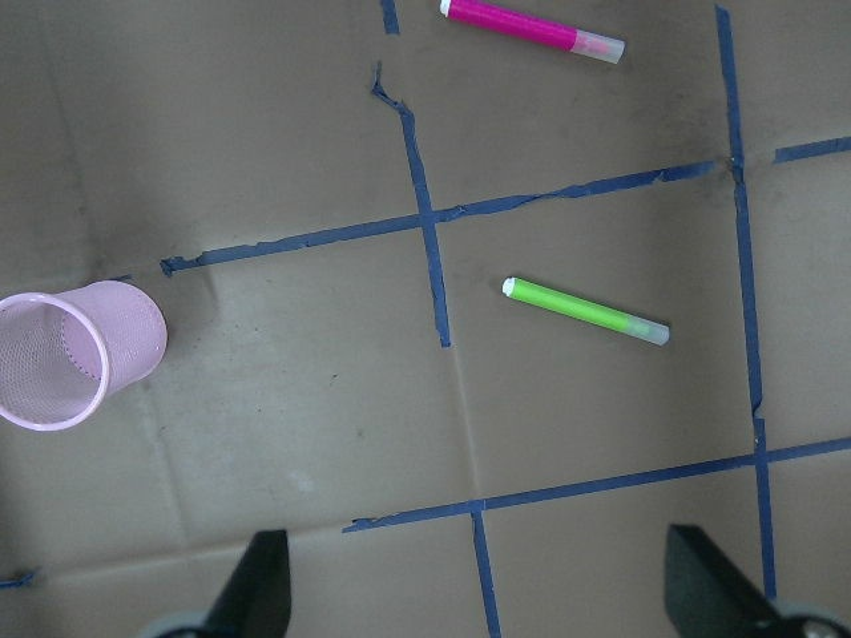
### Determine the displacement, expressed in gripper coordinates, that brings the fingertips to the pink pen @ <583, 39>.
right: 9.8 centimeters, up: 23.1 centimeters and forward: 29.9 centimeters

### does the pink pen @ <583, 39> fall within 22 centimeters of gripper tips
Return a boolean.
false

